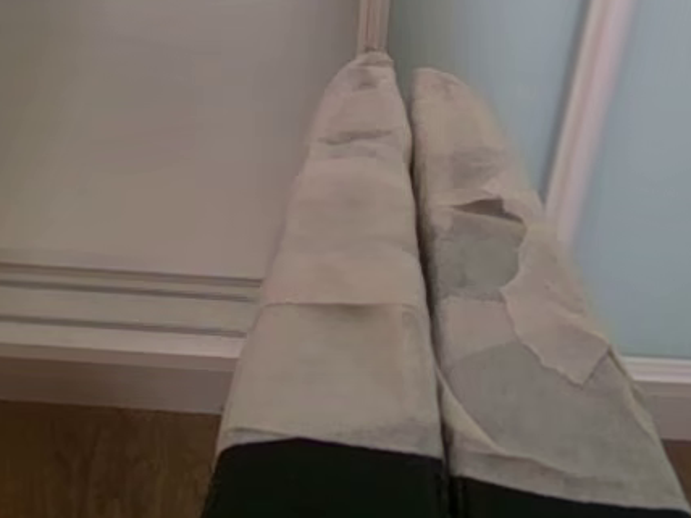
the point at (252, 163) camera range (centimeters)	97.5
the point at (680, 313) camera distance (centimeters)	81.1
deeper object, the point at (146, 105) vs the point at (565, 136)	point at (146, 105)
farthest of the point at (588, 96) and the point at (76, 328)	point at (76, 328)
the point at (609, 141) distance from viewpoint (centimeters)	71.0
direct distance the point at (146, 105)–the point at (680, 313) (centimeters)	53.3
the point at (76, 328) distance from the point at (609, 141) (centimeters)	44.3
